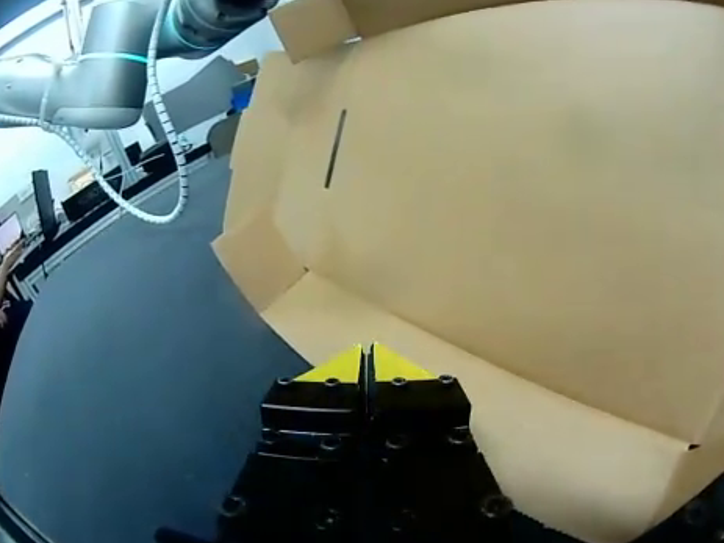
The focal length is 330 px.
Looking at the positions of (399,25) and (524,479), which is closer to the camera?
(524,479)

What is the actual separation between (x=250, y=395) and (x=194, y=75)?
10.666ft

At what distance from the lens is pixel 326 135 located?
6.71 inches

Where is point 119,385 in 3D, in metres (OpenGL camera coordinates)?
(-0.135, -0.069, -0.140)

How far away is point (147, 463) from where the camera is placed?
99mm

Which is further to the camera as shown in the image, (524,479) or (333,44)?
(333,44)

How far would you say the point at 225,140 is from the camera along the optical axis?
1.430m

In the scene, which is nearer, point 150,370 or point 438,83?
point 438,83

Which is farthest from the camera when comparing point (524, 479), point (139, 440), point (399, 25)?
point (399, 25)

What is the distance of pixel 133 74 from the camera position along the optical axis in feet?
0.804

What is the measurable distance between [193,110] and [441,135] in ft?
9.618

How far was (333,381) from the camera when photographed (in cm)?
8.9

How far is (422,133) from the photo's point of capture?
12.6 centimetres

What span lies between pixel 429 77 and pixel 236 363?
15.2cm

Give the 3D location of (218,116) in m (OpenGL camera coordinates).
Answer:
(-1.156, 1.191, -2.222)

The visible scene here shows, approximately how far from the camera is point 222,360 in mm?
141

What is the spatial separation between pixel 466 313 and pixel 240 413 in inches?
3.73

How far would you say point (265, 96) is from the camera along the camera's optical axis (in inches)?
7.80

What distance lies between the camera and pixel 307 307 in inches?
6.34

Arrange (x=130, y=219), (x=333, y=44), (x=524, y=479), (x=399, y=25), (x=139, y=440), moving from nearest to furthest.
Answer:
1. (x=524, y=479)
2. (x=139, y=440)
3. (x=399, y=25)
4. (x=333, y=44)
5. (x=130, y=219)

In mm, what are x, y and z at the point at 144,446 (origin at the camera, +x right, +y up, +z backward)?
(-94, -80, -106)

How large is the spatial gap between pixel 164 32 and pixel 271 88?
0.716 feet

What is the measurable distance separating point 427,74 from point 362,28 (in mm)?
68
